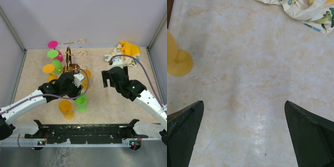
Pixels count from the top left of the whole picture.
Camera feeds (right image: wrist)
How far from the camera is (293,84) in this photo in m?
0.401

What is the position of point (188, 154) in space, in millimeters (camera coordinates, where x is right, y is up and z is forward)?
(-50, -58, 107)

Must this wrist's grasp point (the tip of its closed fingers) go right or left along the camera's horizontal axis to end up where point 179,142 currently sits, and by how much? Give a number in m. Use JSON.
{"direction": "left", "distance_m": 0.043}

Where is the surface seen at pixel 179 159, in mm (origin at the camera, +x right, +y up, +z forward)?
(-50, -53, 93)

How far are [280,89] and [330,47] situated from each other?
0.214 meters

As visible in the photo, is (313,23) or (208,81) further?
(313,23)

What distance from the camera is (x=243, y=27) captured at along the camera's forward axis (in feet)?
1.316

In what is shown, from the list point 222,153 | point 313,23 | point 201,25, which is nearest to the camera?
point 222,153

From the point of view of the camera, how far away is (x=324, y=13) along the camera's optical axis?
0.397m

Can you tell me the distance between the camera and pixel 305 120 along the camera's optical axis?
99mm

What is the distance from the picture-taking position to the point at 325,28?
1.413 feet

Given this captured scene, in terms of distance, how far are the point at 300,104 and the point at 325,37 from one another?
228 mm

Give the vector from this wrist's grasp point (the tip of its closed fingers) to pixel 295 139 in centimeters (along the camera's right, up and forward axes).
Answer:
(4.6, -2.8, -2.9)

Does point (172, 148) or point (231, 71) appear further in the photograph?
point (231, 71)

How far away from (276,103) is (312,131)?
0.988 feet

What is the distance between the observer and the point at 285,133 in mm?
381

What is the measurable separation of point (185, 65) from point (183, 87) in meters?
0.058

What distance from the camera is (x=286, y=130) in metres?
0.382

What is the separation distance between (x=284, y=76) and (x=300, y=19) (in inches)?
6.69

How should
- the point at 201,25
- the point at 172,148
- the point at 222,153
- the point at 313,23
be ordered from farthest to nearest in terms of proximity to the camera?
the point at 313,23
the point at 201,25
the point at 222,153
the point at 172,148

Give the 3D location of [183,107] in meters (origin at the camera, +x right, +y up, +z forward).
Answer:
(-0.176, -0.064, 0.353)

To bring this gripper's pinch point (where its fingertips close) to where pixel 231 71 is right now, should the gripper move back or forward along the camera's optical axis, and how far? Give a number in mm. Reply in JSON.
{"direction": "forward", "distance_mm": 232}

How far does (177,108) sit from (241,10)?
0.334 meters

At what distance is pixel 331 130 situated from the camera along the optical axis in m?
0.071

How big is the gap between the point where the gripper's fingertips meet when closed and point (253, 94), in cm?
23.4

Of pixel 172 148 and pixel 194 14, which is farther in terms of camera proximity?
pixel 194 14

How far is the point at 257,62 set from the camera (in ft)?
1.293
